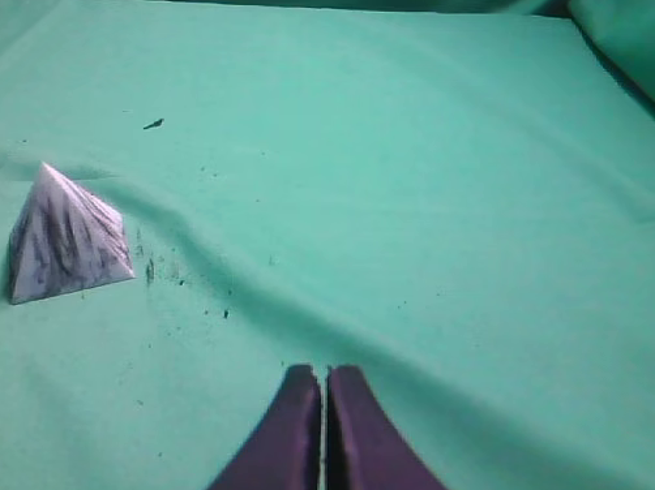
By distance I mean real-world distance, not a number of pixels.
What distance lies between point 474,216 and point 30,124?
1.038ft

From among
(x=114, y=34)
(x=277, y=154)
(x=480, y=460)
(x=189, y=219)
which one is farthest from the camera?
(x=114, y=34)

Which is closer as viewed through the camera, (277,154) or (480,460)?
(480,460)

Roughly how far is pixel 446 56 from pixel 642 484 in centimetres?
40.3

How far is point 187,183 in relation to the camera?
40.2 cm

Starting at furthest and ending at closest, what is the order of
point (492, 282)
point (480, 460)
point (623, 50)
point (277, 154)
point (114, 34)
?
point (114, 34)
point (623, 50)
point (277, 154)
point (492, 282)
point (480, 460)

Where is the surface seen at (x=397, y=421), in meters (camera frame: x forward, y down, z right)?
(0.270, 0.073, 0.029)

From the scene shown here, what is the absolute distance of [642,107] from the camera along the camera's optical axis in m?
0.50

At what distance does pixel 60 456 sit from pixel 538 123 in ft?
1.25

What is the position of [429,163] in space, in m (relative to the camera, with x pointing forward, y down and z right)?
(0.427, -0.055, 0.069)

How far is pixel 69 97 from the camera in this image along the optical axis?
1.607ft

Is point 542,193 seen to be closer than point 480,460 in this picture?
No

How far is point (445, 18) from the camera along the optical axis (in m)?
0.63

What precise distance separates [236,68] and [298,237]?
235 millimetres

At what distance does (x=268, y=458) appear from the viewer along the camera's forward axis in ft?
0.28

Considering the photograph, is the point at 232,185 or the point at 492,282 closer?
the point at 492,282

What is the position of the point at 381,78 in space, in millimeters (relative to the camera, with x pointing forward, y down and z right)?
(526, -138, 45)

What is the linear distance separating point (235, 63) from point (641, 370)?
39.6 centimetres

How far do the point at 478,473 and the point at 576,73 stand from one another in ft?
1.32

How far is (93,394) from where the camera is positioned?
0.28 m

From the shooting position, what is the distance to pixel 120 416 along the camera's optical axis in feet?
0.88

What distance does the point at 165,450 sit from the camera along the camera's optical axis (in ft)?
0.84

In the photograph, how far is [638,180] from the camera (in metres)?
0.42
